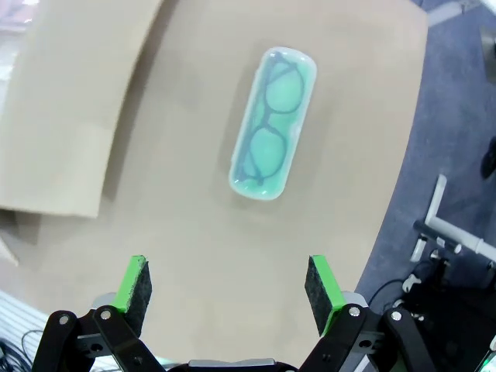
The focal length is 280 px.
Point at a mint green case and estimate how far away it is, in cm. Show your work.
Location: (287, 73)
Edges: (244, 115), (300, 131)
Apparent size = √((300 - 244)² + (131 - 115)²) = 58 px
Physical size ≈ 6.2 cm
Depth = focal length × physical size / apparent size = 280 × 6.2 / 58 = 29.9 cm
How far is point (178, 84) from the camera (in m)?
0.29
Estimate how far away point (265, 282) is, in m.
0.35
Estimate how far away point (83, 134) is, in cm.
24.7
